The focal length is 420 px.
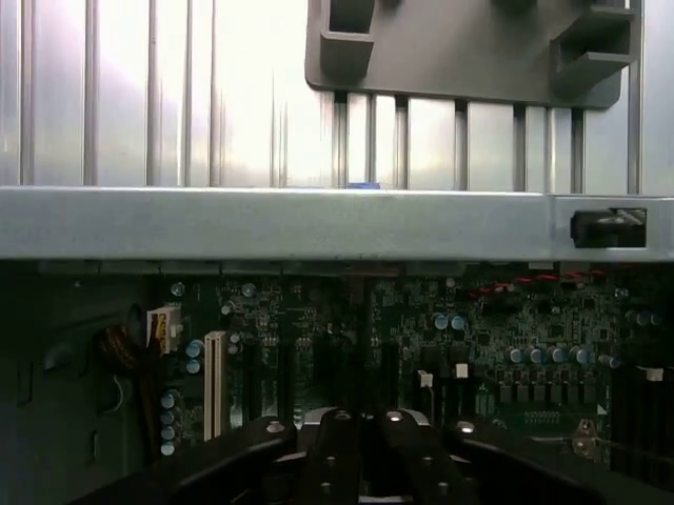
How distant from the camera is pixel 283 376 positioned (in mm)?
245

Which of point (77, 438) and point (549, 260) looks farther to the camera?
point (77, 438)

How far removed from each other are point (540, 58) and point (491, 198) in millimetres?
227

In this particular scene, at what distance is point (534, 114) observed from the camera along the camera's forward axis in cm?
27.6

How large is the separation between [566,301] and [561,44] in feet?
0.527

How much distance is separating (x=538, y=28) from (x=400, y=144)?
0.119 m

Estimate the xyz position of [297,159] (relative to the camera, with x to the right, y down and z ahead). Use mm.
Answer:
(-24, -63, 265)

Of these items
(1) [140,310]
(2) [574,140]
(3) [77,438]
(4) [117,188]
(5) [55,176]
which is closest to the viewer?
(4) [117,188]

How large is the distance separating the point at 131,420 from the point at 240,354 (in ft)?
0.217

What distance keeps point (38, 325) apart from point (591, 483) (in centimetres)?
17.3

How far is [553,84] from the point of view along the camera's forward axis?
0.874 ft

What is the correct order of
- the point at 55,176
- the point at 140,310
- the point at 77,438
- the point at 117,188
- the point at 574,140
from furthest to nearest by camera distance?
the point at 574,140 > the point at 55,176 > the point at 140,310 > the point at 77,438 > the point at 117,188

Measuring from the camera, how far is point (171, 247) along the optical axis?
0.316ft

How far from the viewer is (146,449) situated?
0.233 m

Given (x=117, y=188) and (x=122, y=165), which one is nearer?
(x=117, y=188)

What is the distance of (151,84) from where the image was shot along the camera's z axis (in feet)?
0.851

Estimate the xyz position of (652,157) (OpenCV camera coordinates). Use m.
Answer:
(0.214, -0.068, 0.277)

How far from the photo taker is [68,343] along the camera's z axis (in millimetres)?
167

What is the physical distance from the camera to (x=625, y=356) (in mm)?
253

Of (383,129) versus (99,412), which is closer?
(99,412)

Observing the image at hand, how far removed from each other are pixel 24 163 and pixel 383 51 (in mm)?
235

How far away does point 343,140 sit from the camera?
0.270 metres

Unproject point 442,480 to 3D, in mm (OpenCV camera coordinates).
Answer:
(21, 43, 80)
